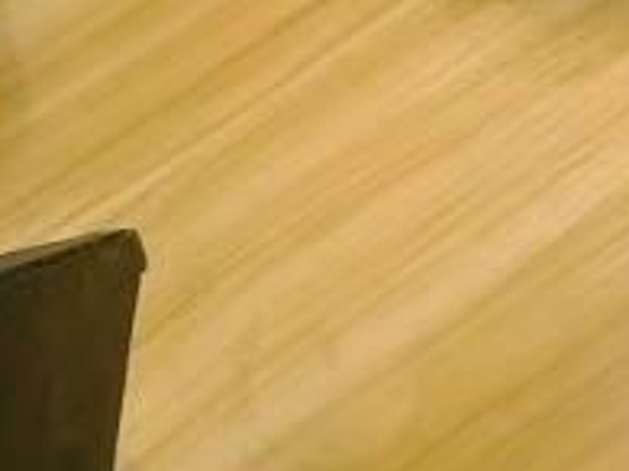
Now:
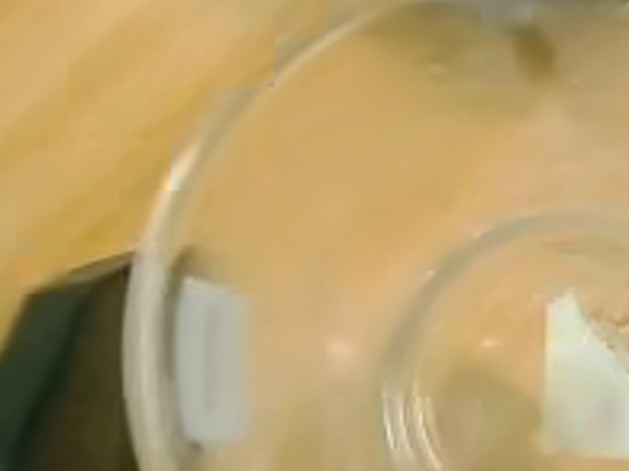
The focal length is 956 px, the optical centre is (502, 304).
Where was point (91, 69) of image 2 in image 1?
out of view
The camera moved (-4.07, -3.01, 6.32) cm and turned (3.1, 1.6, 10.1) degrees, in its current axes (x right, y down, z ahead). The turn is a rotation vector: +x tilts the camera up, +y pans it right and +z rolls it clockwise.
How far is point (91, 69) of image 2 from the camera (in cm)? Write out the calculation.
Same point in image 1: out of view, so can't triangulate
Estimated depth ≈ 26.1 cm
